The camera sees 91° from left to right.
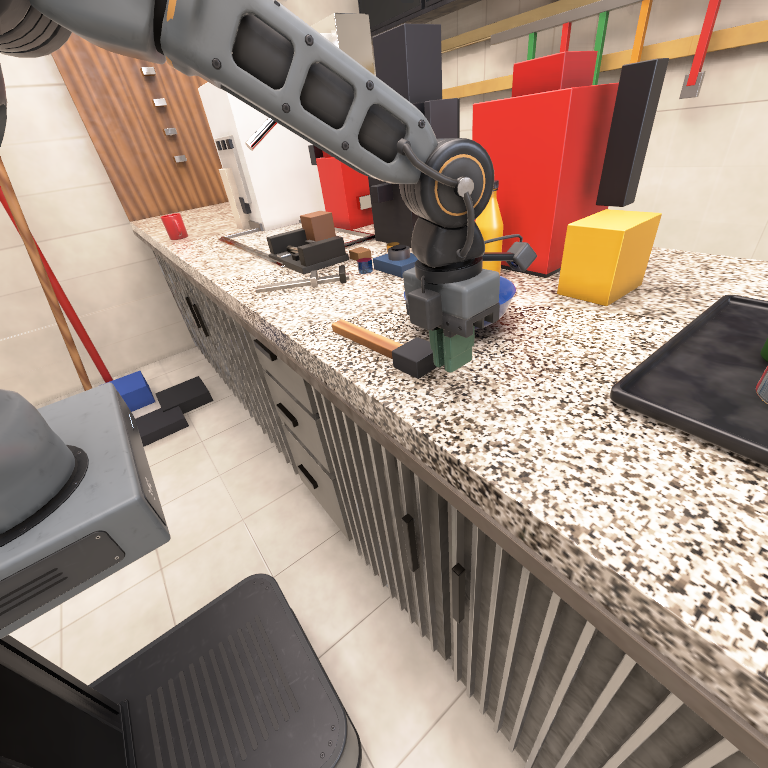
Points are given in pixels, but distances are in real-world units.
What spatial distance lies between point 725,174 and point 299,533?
2307 mm

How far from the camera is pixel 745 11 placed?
4.530 ft

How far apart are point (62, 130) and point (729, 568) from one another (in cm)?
293.0

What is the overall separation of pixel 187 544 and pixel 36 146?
84.96 inches

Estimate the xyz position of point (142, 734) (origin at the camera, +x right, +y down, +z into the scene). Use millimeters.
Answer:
(-479, 695, 738)

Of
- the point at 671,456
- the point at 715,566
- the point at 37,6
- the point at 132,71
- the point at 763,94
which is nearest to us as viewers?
the point at 37,6

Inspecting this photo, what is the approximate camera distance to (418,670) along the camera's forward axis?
3.223ft

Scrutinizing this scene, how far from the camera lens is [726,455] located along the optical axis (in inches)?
13.50

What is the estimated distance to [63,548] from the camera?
35.4cm

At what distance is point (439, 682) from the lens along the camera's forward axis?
95.6 cm

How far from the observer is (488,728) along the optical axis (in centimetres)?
87.4

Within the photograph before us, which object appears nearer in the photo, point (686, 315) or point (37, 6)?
point (37, 6)

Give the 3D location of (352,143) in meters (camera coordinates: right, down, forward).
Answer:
(-0.024, -0.185, 0.286)

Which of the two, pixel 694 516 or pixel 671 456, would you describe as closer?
pixel 694 516

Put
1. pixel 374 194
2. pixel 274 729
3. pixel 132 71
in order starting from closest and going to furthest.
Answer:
pixel 274 729 < pixel 374 194 < pixel 132 71

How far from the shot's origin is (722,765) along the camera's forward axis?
344mm

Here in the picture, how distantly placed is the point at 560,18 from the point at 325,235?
1720mm

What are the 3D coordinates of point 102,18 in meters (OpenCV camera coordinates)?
(-0.165, -0.214, 0.218)

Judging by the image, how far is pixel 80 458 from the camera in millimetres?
436

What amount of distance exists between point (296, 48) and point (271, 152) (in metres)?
1.319

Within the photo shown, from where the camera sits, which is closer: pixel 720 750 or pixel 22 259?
pixel 720 750

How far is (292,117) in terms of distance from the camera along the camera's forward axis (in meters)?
0.269

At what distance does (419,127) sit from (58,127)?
2.619 m
